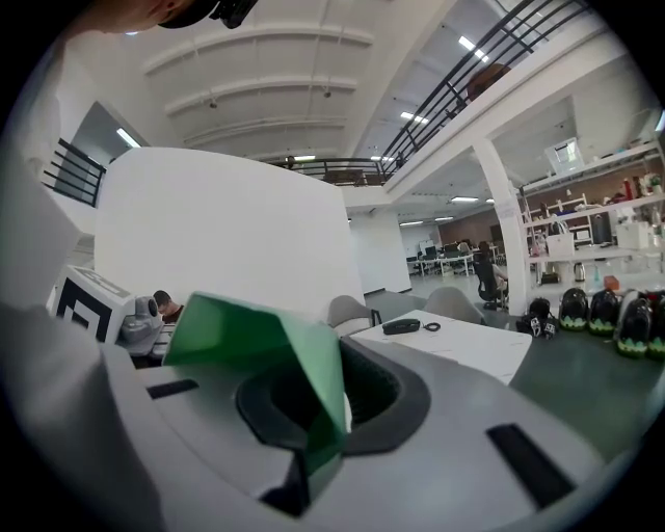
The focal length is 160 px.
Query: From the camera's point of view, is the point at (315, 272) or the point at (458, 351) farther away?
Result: The point at (315, 272).
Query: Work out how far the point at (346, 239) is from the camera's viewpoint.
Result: 1.74 m.
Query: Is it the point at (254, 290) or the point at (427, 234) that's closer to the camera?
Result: The point at (254, 290).
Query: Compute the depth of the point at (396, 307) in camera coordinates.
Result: 3.20 m.
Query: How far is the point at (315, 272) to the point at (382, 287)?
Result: 3.55 m.
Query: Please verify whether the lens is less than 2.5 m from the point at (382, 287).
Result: No.
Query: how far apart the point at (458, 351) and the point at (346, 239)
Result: 1.46 m.
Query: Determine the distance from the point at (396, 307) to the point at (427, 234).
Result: 3.75 m.
